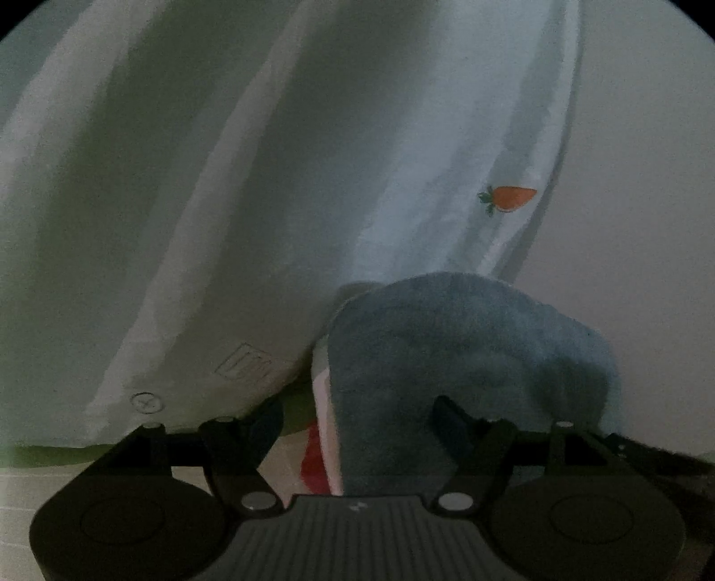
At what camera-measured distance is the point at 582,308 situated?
25.5 centimetres

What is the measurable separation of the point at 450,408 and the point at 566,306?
0.711 ft

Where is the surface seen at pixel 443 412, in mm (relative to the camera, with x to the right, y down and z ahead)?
(35, 39, 133)

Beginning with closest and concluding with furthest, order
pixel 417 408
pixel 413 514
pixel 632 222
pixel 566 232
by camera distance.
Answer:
pixel 413 514, pixel 417 408, pixel 632 222, pixel 566 232

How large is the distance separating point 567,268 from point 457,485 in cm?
27.8

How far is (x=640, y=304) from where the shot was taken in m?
0.20

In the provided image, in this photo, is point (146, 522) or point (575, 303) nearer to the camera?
point (146, 522)

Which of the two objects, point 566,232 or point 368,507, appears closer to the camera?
point 368,507

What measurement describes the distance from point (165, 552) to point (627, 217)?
32.6 centimetres

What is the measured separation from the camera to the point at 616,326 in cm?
22.5

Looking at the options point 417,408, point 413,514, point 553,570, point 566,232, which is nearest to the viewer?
point 553,570

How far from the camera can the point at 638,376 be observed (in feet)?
0.67

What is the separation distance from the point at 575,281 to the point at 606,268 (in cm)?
3.5

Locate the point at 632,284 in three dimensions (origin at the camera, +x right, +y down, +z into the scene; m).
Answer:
(0.227, -0.028, 0.207)

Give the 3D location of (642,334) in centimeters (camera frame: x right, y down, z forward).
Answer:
(23.5, 1.3, 20.2)

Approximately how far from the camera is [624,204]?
0.655ft

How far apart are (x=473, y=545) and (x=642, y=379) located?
0.885ft

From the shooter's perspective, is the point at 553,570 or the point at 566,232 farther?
the point at 566,232

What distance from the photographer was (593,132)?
0.21 m

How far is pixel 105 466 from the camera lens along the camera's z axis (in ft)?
0.20

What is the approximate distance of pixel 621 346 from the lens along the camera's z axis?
220 millimetres

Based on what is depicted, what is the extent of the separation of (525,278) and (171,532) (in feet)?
1.12

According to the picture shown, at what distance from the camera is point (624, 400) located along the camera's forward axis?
0.716 feet
